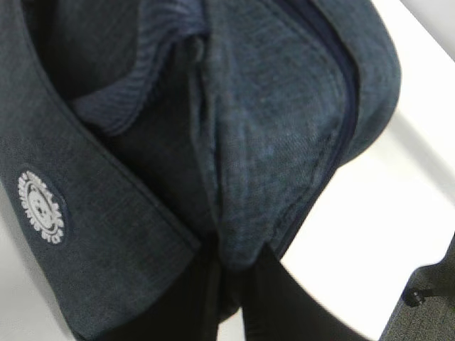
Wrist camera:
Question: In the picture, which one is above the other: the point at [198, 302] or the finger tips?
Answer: The finger tips.

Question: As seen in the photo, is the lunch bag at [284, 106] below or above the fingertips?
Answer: Above.

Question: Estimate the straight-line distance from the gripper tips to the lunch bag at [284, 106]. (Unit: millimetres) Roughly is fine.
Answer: 56 millimetres.

